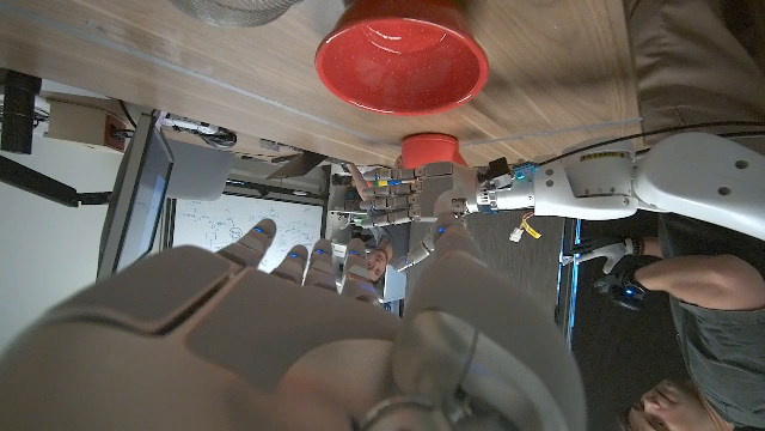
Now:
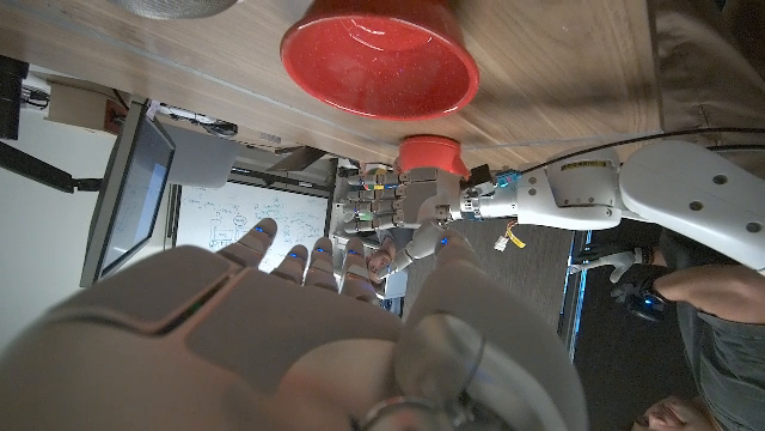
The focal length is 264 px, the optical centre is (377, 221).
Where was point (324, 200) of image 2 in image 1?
[319, 208]
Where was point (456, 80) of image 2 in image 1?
[464, 75]
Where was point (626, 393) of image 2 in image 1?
[623, 377]
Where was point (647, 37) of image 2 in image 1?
[624, 33]
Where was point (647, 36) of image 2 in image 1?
[624, 32]
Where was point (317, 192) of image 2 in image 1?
[312, 200]
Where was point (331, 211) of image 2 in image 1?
[326, 218]
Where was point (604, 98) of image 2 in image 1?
[589, 89]
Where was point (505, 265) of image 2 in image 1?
[500, 258]
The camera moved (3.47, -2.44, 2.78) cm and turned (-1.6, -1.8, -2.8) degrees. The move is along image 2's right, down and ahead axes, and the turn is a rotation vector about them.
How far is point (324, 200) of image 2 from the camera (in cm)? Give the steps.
Same point in image 1: (319, 208)
Lens distortion: small
Corrected for the turn = (319, 208) rotated by (1.6, 1.8, 2.8) degrees = (328, 198)
Shift in x = 328 - 324 = 4 px, too small to triangulate
Estimated depth ~ 257.7 cm
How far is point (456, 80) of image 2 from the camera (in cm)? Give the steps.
Same point in image 1: (464, 75)
Lens distortion: small, but non-square pixels can throw off triangulation
Estimated depth ~ 23.2 cm
